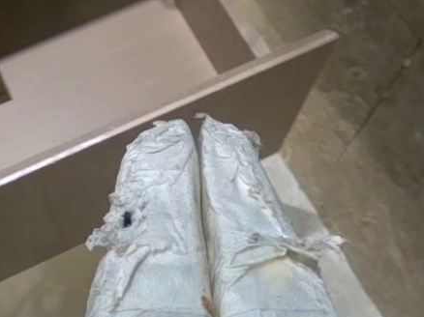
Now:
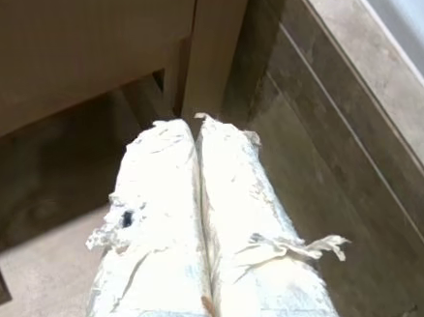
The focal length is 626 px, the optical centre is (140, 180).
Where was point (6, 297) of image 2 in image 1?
[7, 97]
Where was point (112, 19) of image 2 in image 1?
out of view
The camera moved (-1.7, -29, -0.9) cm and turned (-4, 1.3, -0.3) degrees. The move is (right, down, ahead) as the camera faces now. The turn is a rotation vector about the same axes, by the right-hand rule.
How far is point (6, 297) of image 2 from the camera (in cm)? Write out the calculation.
Same point in image 1: (7, 97)
Lens distortion: small
With the camera's turn undone = (7, 97) rotated by (4, -1.3, 0.3) degrees = (-9, 51)
Shift in y = 51 - 297 = -246 px
Pixels from centre = 51 - 180 = -129 px
Depth = (focal length * move down - pixels from centre * move ahead) / shift = (626 * (-29) - (-129) * (-0.9)) / (-246) = (-18154 - 116.1) / (-246) = -18270.1 / (-246) = 74.3 cm
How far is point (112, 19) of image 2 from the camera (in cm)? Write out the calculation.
Same point in image 1: out of view, so can't triangulate
Depth ~ 52.7 cm
